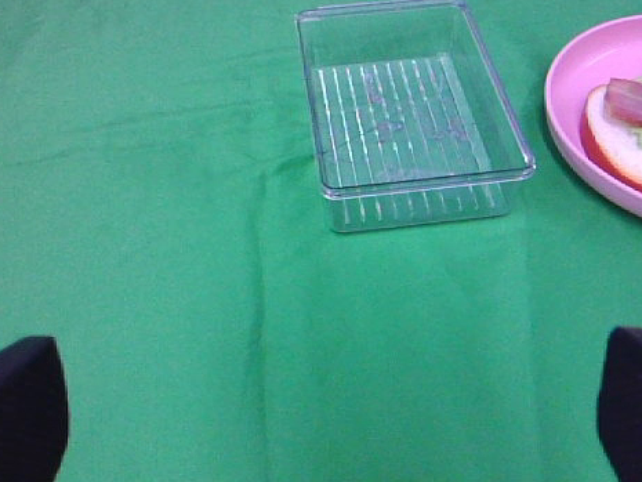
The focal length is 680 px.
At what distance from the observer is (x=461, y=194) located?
1.419 feet

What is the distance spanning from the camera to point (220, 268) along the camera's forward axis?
0.435 meters

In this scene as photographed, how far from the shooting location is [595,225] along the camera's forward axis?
44.5 centimetres

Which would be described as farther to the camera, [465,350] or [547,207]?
[547,207]

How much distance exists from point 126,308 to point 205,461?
0.359 ft

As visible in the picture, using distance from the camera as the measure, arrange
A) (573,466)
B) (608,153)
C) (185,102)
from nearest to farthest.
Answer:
(573,466)
(608,153)
(185,102)

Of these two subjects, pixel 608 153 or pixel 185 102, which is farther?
pixel 185 102

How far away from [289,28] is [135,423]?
0.357 m

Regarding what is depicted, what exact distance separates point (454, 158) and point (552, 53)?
0.489 feet

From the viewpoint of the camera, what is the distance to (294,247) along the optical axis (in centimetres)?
44.3

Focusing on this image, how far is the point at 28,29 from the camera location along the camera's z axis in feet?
1.944

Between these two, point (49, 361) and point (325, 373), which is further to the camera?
point (325, 373)

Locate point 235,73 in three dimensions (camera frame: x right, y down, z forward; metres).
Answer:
(-0.070, -0.136, 0.549)

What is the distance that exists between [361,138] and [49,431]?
1.330 feet

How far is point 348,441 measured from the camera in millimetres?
367

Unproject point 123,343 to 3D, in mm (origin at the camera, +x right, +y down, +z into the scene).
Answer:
(-115, 59, 407)

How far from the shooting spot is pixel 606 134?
0.458 meters

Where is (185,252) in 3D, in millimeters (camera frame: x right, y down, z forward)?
(-88, 7, 445)

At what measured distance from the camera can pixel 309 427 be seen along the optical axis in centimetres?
37.2

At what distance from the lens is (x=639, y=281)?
1.374 ft

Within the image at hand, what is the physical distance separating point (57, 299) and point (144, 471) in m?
0.127

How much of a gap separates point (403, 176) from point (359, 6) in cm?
14.9

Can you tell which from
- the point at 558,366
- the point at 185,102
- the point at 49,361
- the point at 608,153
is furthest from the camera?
the point at 185,102
